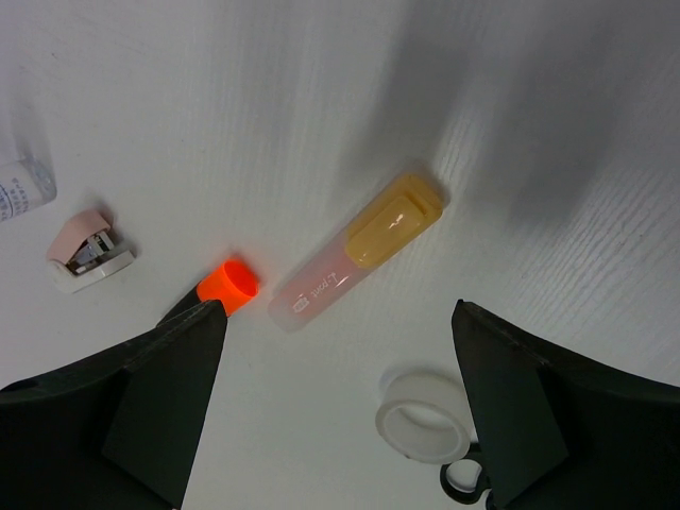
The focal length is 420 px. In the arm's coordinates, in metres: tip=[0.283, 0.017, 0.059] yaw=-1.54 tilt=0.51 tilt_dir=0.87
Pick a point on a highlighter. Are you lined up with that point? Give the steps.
Highlighter: at (407, 206)
Going straight down, the gripper lands at: (376, 254)
Error right in the picture: about 0.012 m
Error up in the picture: about 0.025 m
Picture right, in the arm's axes = (cos(yaw), sin(yaw)) = (cos(-1.54), sin(-1.54)) = (0.031, -1.000)
Picture up, in the arm's axes = (-sin(yaw), cos(yaw)) = (1.000, 0.031)
Move = error right * picture right + error up * picture up = 0.012 * (0.031, -1.000) + 0.025 * (1.000, 0.031) = (0.025, -0.011) m
New position = tip + move = (0.283, 0.017) + (0.025, -0.011) = (0.308, 0.006) m
Length of the move = sqrt(0.025^2 + (-0.011)^2) = 0.027 m
Lined up (within 0.02 m)? 0.027 >= 0.02, so no
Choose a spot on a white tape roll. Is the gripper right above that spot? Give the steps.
White tape roll: at (423, 419)
Going straight down, the gripper lands at: (376, 254)
Error right in the picture: about 0.028 m
Error up in the picture: about -0.113 m
Picture right, in the arm's axes = (cos(yaw), sin(yaw)) = (cos(-1.54), sin(-1.54)) = (0.031, -1.000)
Picture up, in the arm's axes = (-sin(yaw), cos(yaw)) = (1.000, 0.031)
Move = error right * picture right + error up * picture up = 0.028 * (0.031, -1.000) + (-0.113) * (1.000, 0.031) = (-0.112, -0.032) m
New position = tip + move = (0.283, 0.017) + (-0.112, -0.032) = (0.171, -0.015) m
Length of the move = sqrt((-0.112)^2 + (-0.032)^2) = 0.116 m
Lined up (within 0.02 m)? 0.116 >= 0.02, so no
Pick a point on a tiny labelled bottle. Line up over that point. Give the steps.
Tiny labelled bottle: at (27, 183)
Going straight down, the gripper lands at: (376, 254)
Error right in the picture: about -0.234 m
Error up in the picture: about 0.002 m
Picture right, in the arm's axes = (cos(yaw), sin(yaw)) = (cos(-1.54), sin(-1.54)) = (0.031, -1.000)
Picture up, in the arm's axes = (-sin(yaw), cos(yaw)) = (1.000, 0.031)
Move = error right * picture right + error up * picture up = -0.234 * (0.031, -1.000) + 0.002 * (1.000, 0.031) = (-0.005, 0.234) m
New position = tip + move = (0.283, 0.017) + (-0.005, 0.234) = (0.278, 0.251) m
Length of the move = sqrt((-0.005)^2 + 0.234^2) = 0.234 m
Lined up to begin with (within 0.02 m)? 0.234 >= 0.02, so no
